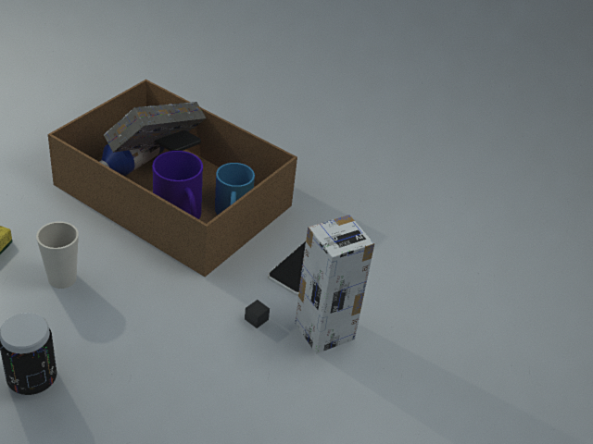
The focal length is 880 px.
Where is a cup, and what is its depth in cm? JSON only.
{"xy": [59, 258], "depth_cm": 143.9}
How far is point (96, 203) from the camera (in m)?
1.64
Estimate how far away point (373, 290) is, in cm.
156.2
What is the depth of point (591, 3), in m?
2.51
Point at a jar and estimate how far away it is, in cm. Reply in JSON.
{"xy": [28, 353], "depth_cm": 126.6}
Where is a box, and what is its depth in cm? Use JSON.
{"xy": [333, 282], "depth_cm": 133.6}
